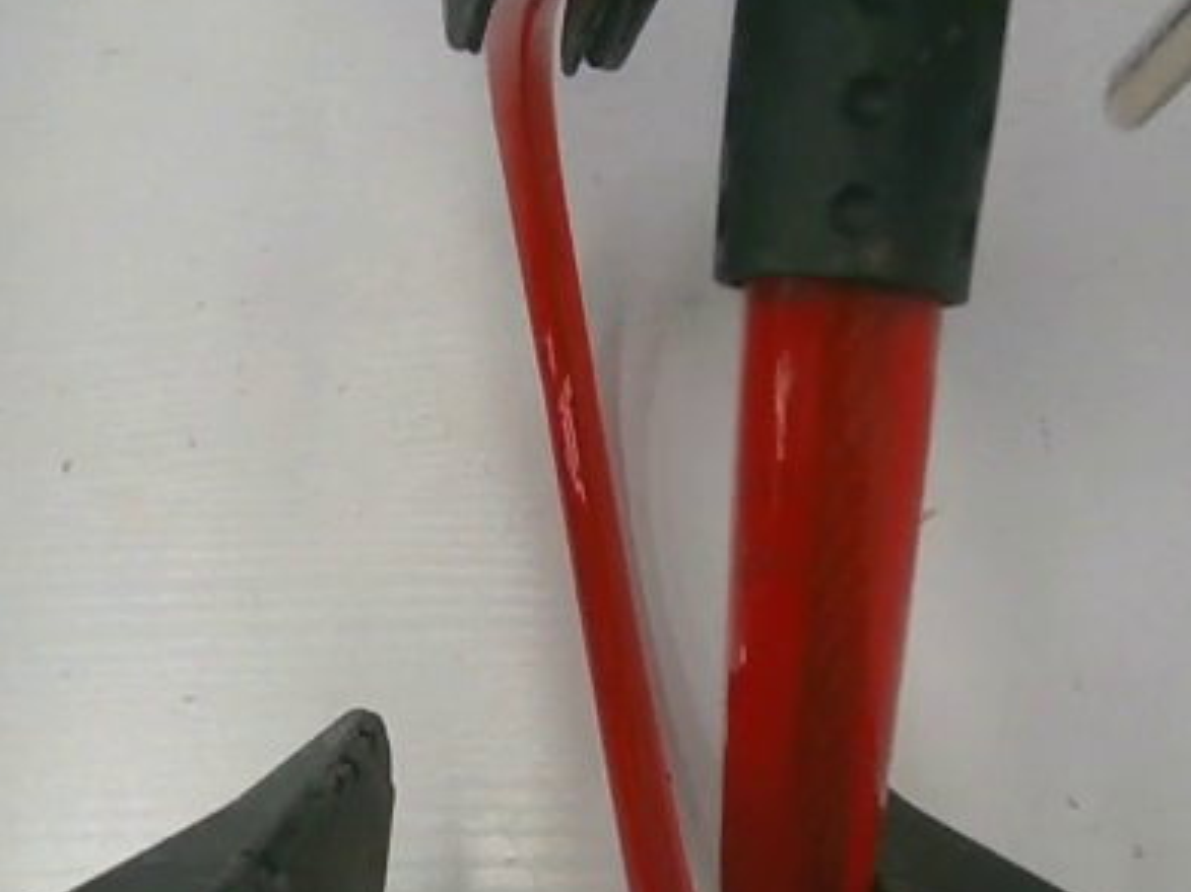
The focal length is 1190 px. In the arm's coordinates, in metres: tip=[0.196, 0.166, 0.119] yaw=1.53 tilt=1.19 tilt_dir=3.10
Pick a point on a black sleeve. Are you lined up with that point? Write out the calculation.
Black sleeve: pixel (863, 77)
Spot straight below the gripper: (573, 839)
Error right in the image ~ 0.016 m
Error up in the image ~ 0.021 m
Image right, in the arm's axes = (cos(yaw), sin(yaw)) = (cos(1.53), sin(1.53)) = (0.041, 0.999)
Image up, in the arm's axes = (-sin(yaw), cos(yaw)) = (-0.999, 0.041)
Move = error right * image right + error up * image up = 0.016 * (0.041, 0.999) + 0.021 * (-0.999, 0.041) = (-0.020, 0.017) m
Goal = tip + move = (0.196, 0.166) + (-0.020, 0.017) = (0.176, 0.183) m
Distance to move = sqrt((-0.020)**2 + 0.017**2) = 0.026 m
Lined up (within 0.02 m)? 0.026 >= 0.02, so no
